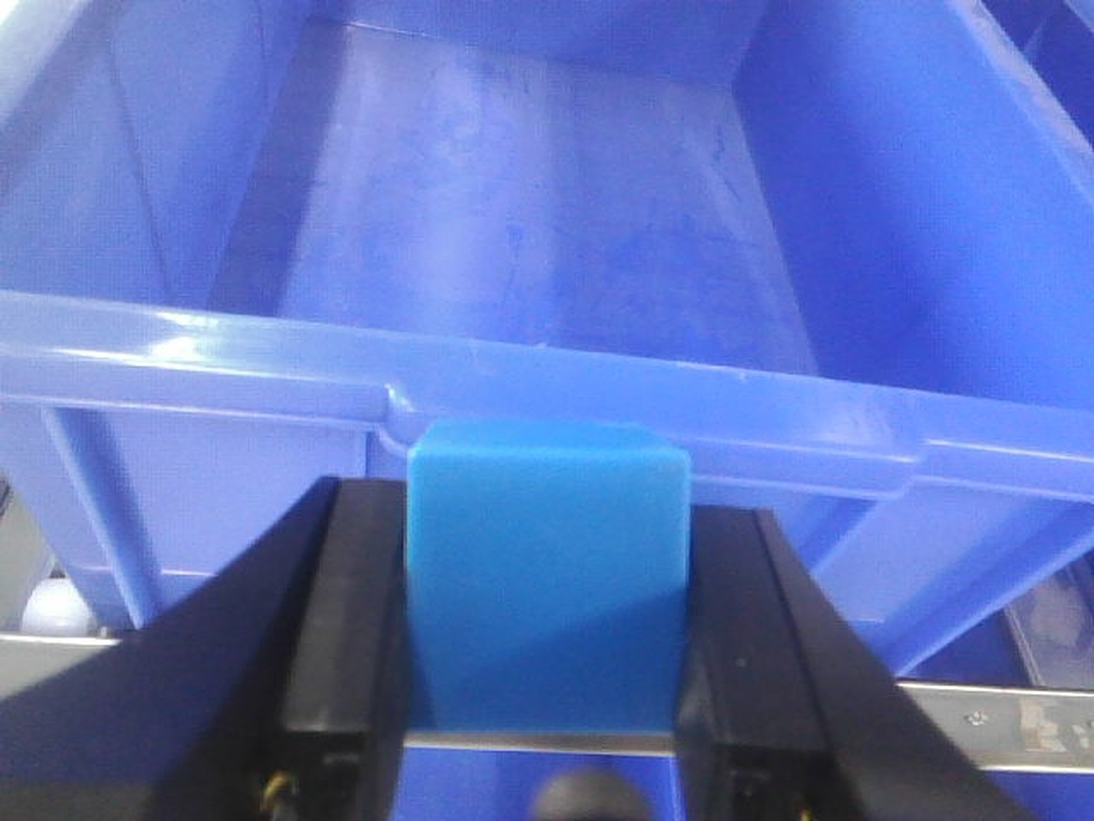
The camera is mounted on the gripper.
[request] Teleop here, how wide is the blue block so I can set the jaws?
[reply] 1.3 inches.
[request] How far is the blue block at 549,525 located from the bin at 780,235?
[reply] 18.1 inches.
